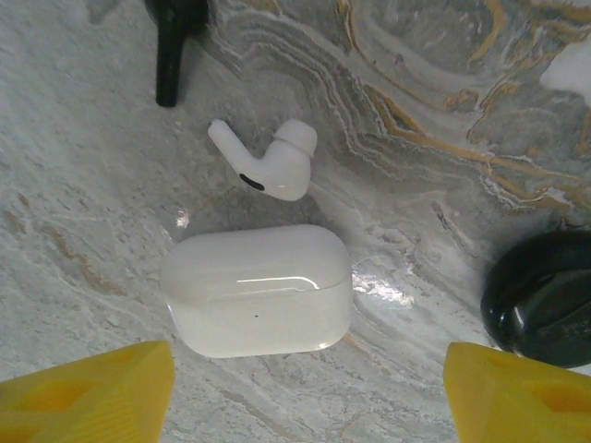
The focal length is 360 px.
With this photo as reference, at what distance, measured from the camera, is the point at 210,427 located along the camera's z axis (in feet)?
0.54

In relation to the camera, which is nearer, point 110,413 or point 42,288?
point 110,413

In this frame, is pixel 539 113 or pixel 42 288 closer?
pixel 539 113

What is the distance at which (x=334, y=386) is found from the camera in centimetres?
15.3

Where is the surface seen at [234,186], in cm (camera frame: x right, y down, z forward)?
(-1.9, -1.1, 11.8)

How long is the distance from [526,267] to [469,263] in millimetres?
21

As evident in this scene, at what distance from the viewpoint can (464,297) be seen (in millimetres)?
134

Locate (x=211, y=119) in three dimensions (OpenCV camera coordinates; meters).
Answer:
(-0.025, -0.031, 0.110)

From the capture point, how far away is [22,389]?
6.6cm

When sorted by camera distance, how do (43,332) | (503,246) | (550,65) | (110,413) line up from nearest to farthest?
1. (110,413)
2. (550,65)
3. (503,246)
4. (43,332)

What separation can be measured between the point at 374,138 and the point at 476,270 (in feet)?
0.20

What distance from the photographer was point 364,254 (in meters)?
0.13

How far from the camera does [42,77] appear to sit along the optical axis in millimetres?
106

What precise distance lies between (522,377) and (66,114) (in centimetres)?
13.7

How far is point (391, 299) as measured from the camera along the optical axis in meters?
0.14

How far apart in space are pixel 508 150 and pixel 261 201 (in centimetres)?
7.9

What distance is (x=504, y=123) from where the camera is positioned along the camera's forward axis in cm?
10.8

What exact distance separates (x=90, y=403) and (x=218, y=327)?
5.5cm

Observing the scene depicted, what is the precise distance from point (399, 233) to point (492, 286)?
3.4cm

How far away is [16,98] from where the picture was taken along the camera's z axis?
0.355ft

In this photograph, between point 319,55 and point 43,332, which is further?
point 43,332

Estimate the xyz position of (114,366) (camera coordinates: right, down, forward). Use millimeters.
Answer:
(-38, 31, 76)

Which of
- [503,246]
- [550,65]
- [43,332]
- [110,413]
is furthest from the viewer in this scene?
[43,332]
